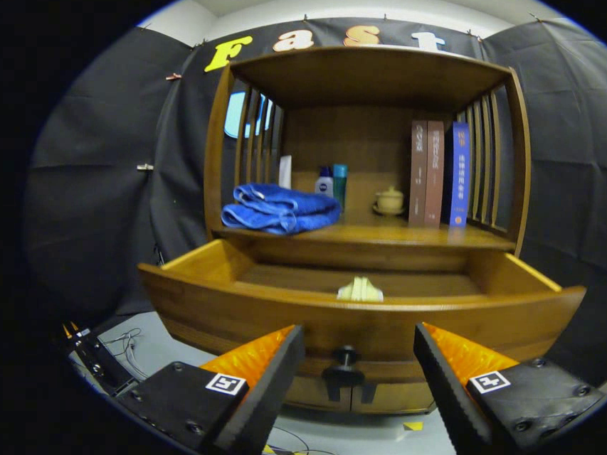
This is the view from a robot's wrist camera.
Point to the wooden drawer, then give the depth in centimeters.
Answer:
(256, 301), 17.5 cm
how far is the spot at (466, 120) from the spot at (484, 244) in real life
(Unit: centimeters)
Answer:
41.5 cm
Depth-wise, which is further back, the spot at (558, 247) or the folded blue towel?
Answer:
The spot at (558, 247)
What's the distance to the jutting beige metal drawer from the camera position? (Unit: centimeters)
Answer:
I can't tell, because I don't see any jutting beige metal drawer.
